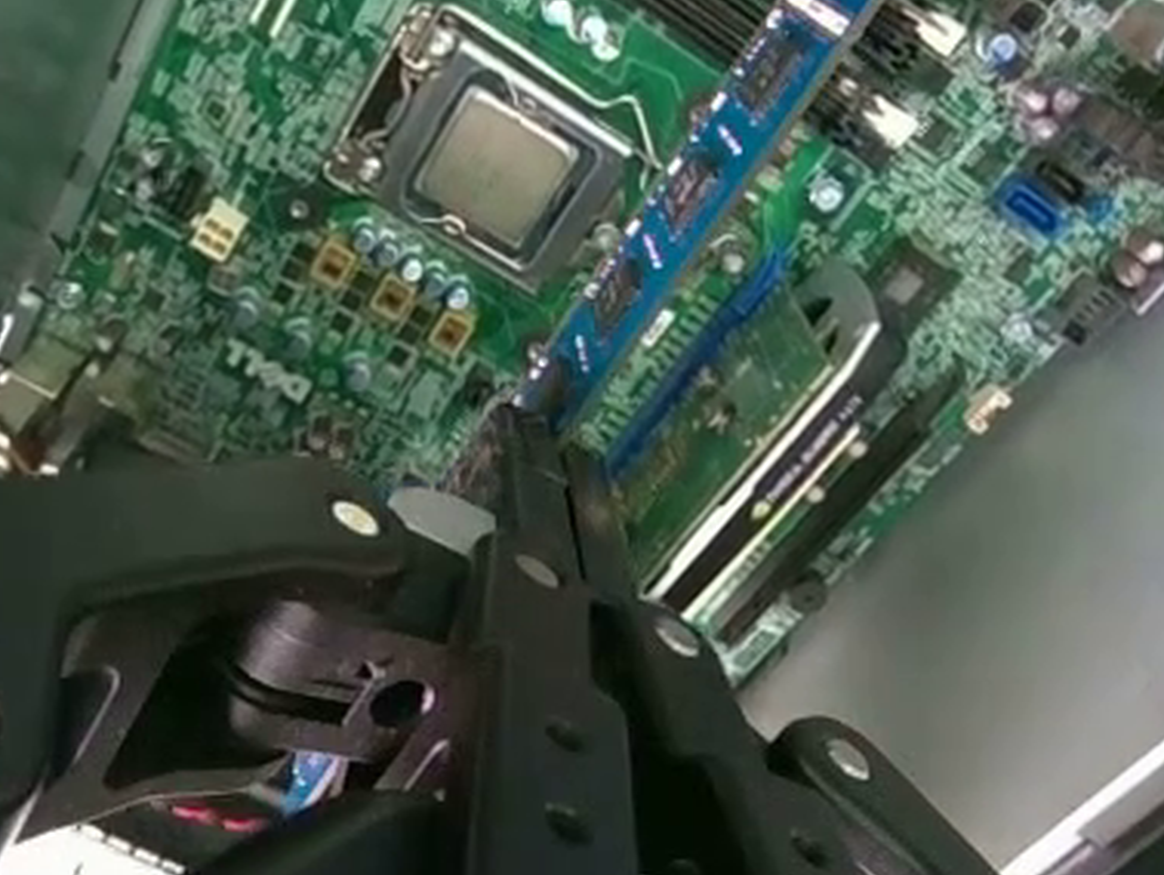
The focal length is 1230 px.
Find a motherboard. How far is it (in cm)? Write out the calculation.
Location: (451, 56)
Opposite edges: (176, 6), (1066, 345)
Span in pixels = √((1066 − 176)² + (345 − 6)²) = 952 px
Real span ≈ 24.9 cm
Distance = focal length × real span ÷ span in pixels = 1230 × 24.9 ÷ 952 = 32.2 cm
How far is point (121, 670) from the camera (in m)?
0.099
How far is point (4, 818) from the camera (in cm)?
7.2
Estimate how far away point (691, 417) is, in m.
0.317
